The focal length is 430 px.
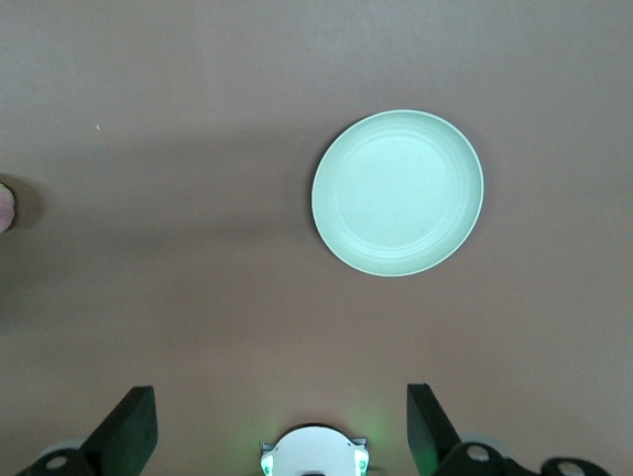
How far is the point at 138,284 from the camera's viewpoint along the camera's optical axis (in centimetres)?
62.3

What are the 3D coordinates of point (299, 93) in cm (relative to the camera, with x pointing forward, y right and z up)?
(53.0, -2.1, 18.0)

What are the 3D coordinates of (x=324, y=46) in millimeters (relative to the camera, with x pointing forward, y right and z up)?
(512, 9, 230)

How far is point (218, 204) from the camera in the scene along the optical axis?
58.0cm

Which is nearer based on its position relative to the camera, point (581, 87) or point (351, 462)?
point (581, 87)

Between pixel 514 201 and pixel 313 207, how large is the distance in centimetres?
27.6

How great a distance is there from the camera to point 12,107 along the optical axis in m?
0.53

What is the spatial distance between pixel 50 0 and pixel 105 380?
1.795 ft

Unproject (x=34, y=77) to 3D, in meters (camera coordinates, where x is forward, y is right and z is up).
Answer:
(0.519, -0.350, 0.199)

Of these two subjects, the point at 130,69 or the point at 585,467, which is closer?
the point at 585,467

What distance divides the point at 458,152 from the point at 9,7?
571 mm

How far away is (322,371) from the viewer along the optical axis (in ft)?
2.24

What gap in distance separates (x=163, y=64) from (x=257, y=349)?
16.77 inches

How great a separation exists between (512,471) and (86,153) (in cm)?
59.5

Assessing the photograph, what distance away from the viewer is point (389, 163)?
0.56 meters

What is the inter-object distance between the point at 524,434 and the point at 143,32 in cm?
84.7

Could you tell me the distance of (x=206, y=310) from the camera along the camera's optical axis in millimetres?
639

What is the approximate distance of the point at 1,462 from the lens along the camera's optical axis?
2.439 ft

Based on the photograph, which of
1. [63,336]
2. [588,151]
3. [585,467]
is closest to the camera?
[585,467]

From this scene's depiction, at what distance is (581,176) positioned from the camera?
57.3 cm

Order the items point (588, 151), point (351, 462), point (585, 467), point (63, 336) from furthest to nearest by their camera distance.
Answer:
1. point (351, 462)
2. point (63, 336)
3. point (588, 151)
4. point (585, 467)

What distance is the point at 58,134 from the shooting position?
0.54 metres

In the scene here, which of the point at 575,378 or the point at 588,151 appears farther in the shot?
the point at 575,378
